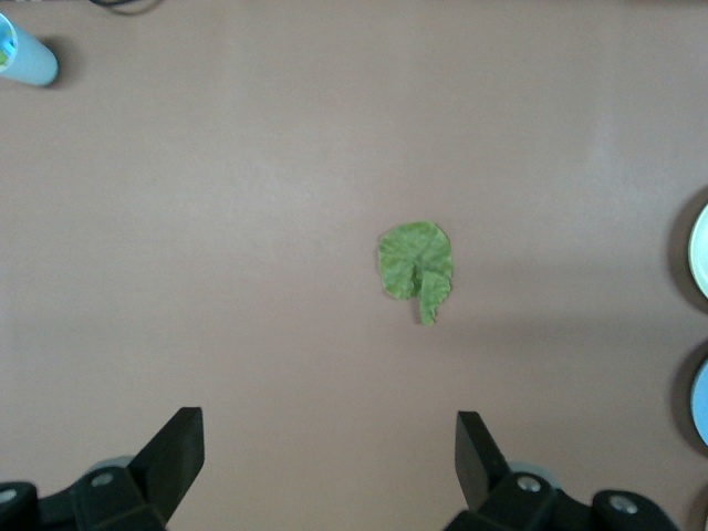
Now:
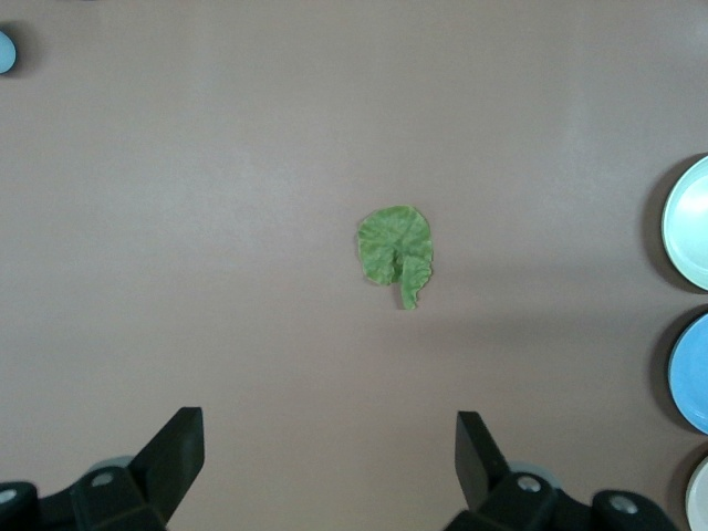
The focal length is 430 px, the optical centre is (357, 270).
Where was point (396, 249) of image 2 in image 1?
[416, 264]
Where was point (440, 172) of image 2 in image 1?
[463, 188]
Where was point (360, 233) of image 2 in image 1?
[380, 248]
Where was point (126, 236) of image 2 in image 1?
[153, 243]
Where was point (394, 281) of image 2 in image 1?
[413, 296]
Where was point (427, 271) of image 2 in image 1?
[446, 287]
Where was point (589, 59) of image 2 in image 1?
[618, 78]
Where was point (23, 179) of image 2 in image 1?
[59, 186]
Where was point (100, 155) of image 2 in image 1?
[130, 164]
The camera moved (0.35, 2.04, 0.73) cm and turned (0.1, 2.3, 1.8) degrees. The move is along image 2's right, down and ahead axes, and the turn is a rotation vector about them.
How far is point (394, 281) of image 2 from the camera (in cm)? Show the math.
In image 1: (413, 296)
Lens distortion: small
Without the rotation = (413, 296) rotated by (-0.1, -2.3, -1.8) degrees = (396, 295)
Parallax in y = 295 - 281 = 14 px
Pixels from centre = 295 - 270 = 25 px
Depth = (focal length * move down - pixels from centre * move ahead) / parallax = (430 * 2.04 - 25 * 0.73) / 14 = (877.2 - 18.25) / 14 = 858.95 / 14 = 61.4 cm
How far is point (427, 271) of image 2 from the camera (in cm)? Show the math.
In image 1: (446, 287)
Lens distortion: small
Without the rotation = (446, 287) rotated by (-0.1, -2.3, -1.8) degrees = (429, 285)
Parallax in y = 285 - 271 = 14 px
Pixels from centre = 285 - 270 = 15 px
Depth = (focal length * move down - pixels from centre * move ahead) / parallax = (430 * 2.04 - 15 * 0.73) / 14 = (877.2 - 10.95) / 14 = 866.25 / 14 = 61.9 cm
